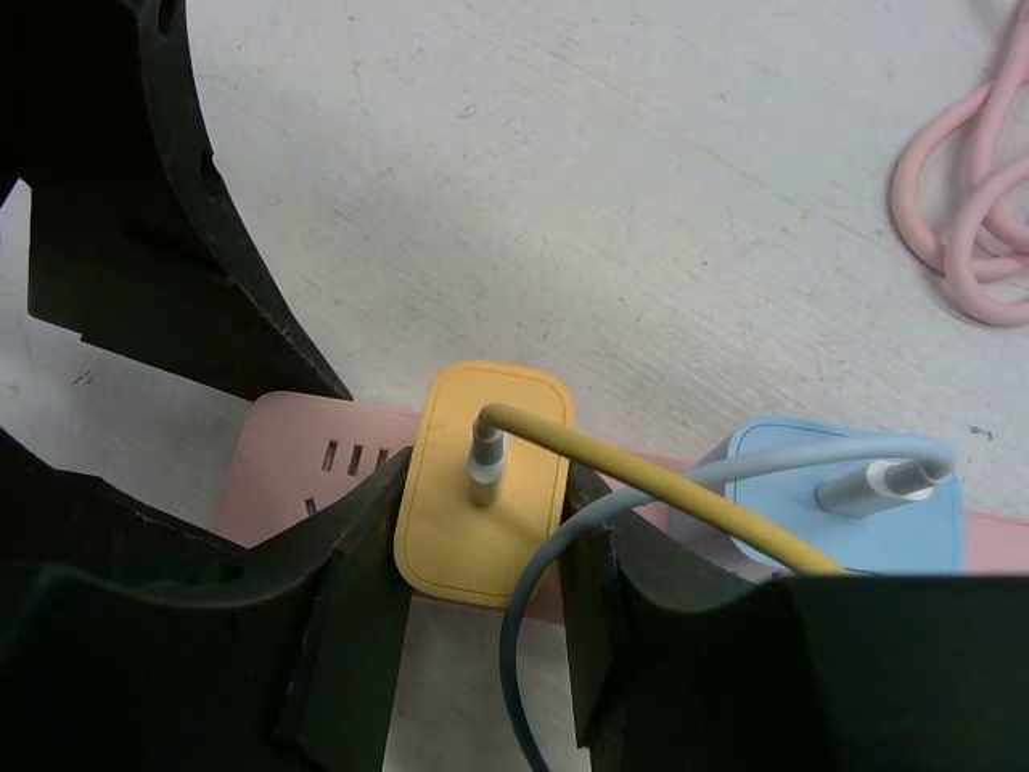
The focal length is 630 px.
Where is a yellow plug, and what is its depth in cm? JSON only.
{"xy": [467, 539], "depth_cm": 10.7}
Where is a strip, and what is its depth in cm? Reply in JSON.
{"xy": [314, 459], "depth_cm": 15.3}
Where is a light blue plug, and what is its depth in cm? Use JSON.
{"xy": [852, 515], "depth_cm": 11.1}
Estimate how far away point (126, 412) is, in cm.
18.4
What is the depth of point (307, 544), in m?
0.09
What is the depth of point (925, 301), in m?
0.20
